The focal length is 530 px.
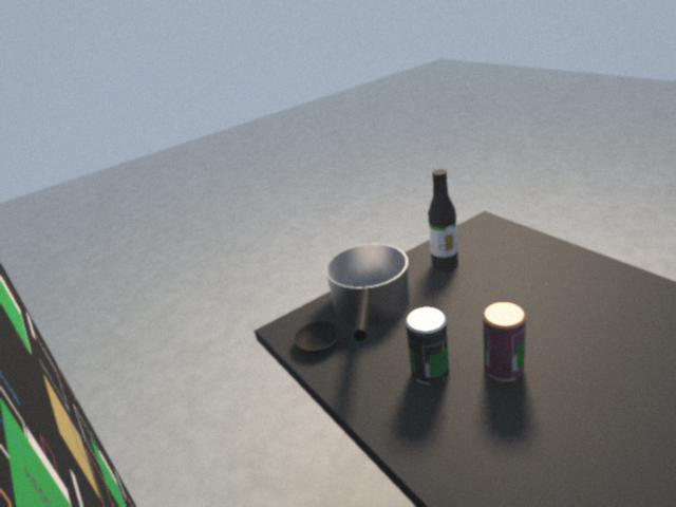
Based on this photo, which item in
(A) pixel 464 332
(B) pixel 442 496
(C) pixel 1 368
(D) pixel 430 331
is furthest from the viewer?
(A) pixel 464 332

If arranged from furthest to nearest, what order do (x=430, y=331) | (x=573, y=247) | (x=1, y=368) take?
(x=573, y=247) → (x=430, y=331) → (x=1, y=368)

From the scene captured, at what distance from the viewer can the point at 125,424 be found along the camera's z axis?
81.84 inches

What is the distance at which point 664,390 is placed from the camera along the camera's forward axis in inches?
32.63

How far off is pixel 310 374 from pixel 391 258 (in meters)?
0.326

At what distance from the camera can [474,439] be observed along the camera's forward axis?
80.4 cm

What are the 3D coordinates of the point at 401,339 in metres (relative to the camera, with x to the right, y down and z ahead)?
(0.123, 0.166, 1.026)

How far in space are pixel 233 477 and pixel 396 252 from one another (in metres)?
1.100

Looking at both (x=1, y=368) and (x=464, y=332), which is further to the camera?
(x=464, y=332)

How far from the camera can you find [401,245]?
2.926m

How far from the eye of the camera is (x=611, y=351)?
917mm

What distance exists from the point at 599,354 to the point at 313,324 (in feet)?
1.730

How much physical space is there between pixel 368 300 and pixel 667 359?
0.507 metres

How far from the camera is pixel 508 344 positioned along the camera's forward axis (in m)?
0.846

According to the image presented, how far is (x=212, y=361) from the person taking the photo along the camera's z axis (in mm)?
2322

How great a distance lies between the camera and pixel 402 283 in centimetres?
106.4

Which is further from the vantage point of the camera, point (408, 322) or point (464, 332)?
point (464, 332)

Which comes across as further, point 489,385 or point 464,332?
point 464,332

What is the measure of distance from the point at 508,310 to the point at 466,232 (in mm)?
496

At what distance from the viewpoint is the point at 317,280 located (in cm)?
275.4

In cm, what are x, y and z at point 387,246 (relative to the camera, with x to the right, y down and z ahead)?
(10.7, -1.5, 115.4)

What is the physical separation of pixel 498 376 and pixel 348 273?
420mm

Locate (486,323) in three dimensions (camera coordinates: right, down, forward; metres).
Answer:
(0.238, 0.112, 0.852)
